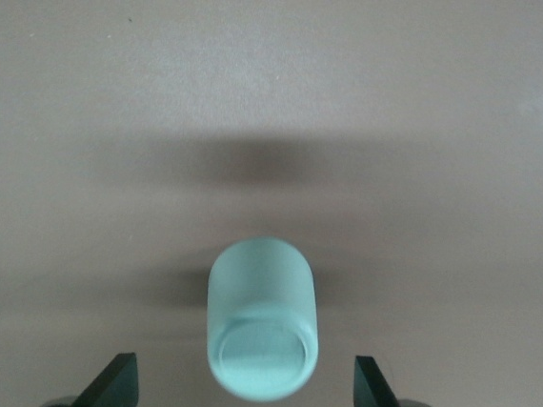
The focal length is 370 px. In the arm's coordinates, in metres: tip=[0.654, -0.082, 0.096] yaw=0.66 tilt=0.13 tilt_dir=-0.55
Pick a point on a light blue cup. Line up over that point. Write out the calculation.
Light blue cup: pixel (262, 302)
Going straight down, the gripper lands at: (249, 343)
Error right in the image ≈ 0.006 m
Error up in the image ≈ 0.016 m
Image right, in the arm's axes = (cos(yaw), sin(yaw)) = (cos(0.66), sin(0.66)) = (0.790, 0.613)
Image up, in the arm's axes = (-sin(yaw), cos(yaw)) = (-0.613, 0.790)
Move = error right * image right + error up * image up = 0.006 * (0.790, 0.613) + 0.016 * (-0.613, 0.790) = (-0.005, 0.016) m
Goal = tip + move = (0.654, -0.082) + (-0.005, 0.016) = (0.649, -0.066) m
Distance to move = sqrt((-0.005)^2 + 0.016^2) = 0.017 m
Lined up to begin with (within 0.02 m)? 0.017 < 0.02, so yes
